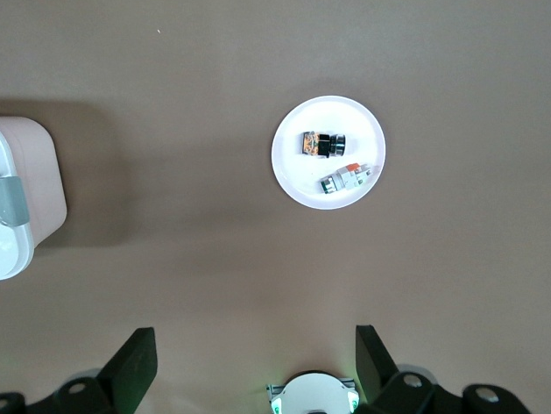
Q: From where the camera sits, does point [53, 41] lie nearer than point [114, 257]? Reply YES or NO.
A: YES.
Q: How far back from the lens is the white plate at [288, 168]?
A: Close to 22.3 inches.
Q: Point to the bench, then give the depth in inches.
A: I can't see the bench here.
